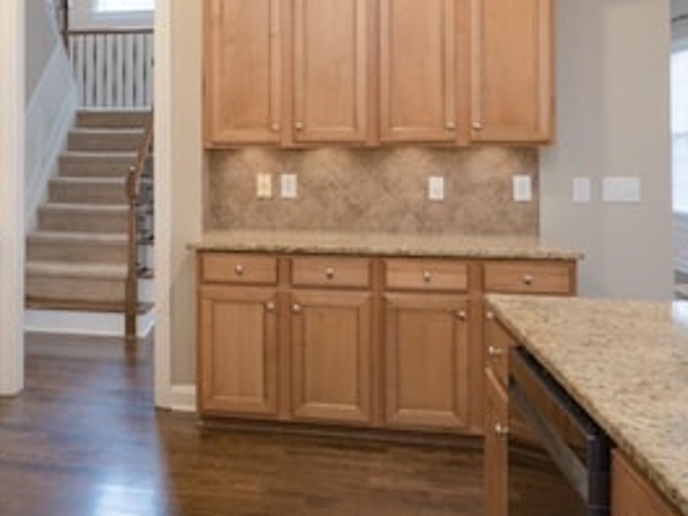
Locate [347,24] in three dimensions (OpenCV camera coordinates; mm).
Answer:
(7, -1223, 4073)

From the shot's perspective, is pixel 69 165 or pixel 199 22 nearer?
pixel 199 22

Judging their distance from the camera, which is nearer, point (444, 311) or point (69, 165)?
point (444, 311)

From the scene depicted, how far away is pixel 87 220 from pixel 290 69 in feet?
10.3

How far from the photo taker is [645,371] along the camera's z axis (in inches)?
75.3

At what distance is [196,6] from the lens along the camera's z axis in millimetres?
4042

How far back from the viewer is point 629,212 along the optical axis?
4519 millimetres

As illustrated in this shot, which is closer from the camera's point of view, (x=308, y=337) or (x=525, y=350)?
(x=525, y=350)

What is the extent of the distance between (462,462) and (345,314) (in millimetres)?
837

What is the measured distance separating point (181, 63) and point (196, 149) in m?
0.48

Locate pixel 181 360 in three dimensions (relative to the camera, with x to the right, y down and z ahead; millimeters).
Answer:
(-906, 555, 4289)

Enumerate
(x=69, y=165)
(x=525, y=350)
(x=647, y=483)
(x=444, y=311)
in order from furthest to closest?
(x=69, y=165) > (x=444, y=311) > (x=525, y=350) > (x=647, y=483)

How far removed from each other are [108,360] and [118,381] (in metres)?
0.44

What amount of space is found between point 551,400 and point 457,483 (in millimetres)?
1951

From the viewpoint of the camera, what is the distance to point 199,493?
3.36 m

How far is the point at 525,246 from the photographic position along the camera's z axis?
4180 millimetres

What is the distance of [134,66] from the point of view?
8.73m

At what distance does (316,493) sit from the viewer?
3480mm

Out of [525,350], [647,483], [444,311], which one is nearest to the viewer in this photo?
[647,483]

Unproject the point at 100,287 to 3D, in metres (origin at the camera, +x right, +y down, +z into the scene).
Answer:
(-1.86, 0.23, 5.80)

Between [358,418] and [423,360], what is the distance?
0.43 meters

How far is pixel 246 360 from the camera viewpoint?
406cm

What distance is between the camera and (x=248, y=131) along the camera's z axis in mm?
4134
